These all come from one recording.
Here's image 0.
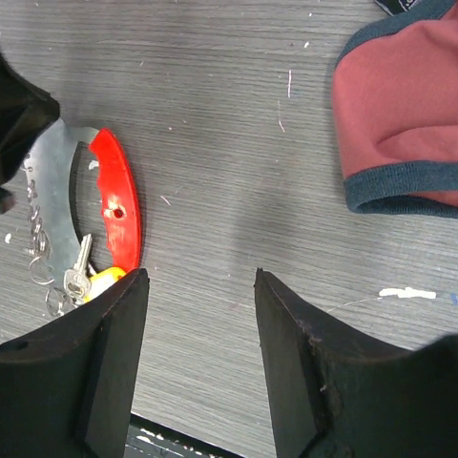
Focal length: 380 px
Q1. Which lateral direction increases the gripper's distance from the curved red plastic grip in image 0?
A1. right

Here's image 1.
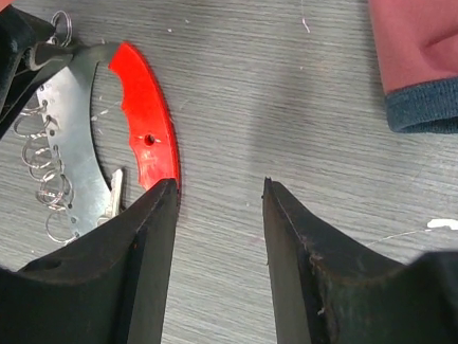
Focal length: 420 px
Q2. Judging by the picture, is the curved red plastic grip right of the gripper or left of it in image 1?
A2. left

